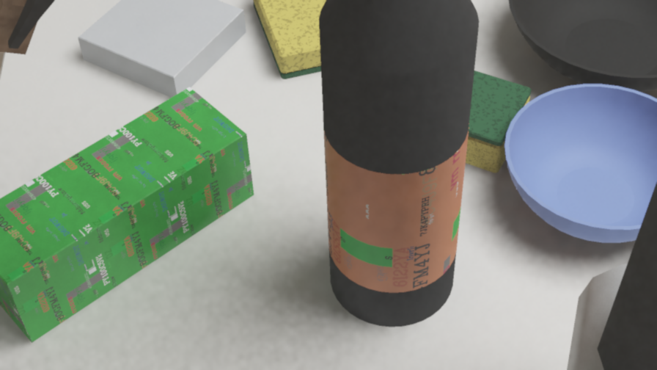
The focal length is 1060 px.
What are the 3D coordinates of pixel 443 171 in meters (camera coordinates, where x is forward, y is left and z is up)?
(0.620, -0.067, 0.008)

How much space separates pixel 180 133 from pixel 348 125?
7.99 inches

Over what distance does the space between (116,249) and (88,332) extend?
60 millimetres

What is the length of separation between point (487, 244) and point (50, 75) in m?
0.404

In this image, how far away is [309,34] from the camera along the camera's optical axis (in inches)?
35.04

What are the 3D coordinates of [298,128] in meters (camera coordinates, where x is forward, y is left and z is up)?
(0.855, 0.024, 0.045)

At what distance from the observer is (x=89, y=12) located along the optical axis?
0.963m

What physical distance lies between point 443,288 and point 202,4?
359 millimetres

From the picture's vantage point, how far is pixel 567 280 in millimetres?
747

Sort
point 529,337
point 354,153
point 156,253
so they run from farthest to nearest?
1. point 156,253
2. point 529,337
3. point 354,153

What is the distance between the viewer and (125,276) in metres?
0.754

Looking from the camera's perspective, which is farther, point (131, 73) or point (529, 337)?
point (131, 73)

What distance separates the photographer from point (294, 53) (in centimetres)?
87.7

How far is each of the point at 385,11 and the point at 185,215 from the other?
0.280 metres

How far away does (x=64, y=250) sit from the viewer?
69.4 cm

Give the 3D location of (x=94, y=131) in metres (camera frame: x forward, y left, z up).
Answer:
(0.860, 0.191, 0.043)

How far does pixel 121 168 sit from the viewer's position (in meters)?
0.738

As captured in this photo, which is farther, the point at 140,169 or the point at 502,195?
the point at 502,195

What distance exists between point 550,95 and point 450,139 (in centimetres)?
22.3

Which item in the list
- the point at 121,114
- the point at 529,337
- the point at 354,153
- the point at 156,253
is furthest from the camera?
the point at 121,114

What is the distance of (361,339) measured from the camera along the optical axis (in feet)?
2.358

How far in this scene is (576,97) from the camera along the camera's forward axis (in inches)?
31.87
